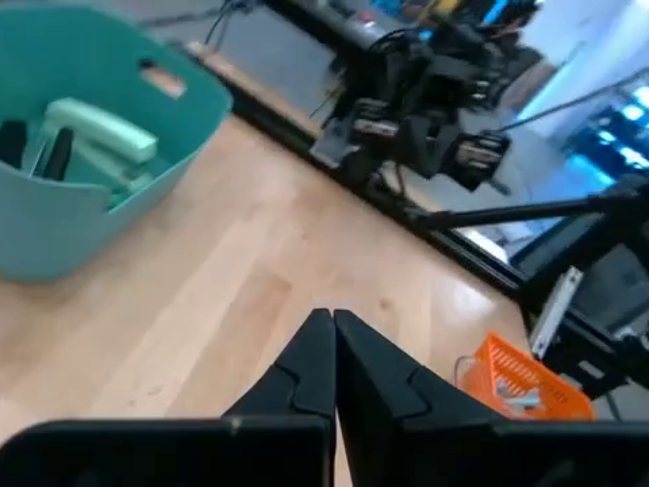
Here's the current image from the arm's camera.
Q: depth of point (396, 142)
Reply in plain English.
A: Point (396, 142) lies at roughly 52.3cm from the camera.
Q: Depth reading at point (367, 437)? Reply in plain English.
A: The camera sees point (367, 437) at a depth of 7.6cm.
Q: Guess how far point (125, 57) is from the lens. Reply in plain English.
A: The camera sees point (125, 57) at a depth of 46.0cm.
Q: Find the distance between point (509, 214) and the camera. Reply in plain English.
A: Judging by eye, point (509, 214) is 72.1cm from the camera.
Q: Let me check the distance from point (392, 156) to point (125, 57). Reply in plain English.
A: The distance from point (392, 156) to point (125, 57) is 32.2cm.
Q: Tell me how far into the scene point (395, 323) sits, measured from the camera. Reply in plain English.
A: The camera depth at point (395, 323) is 53.6cm.
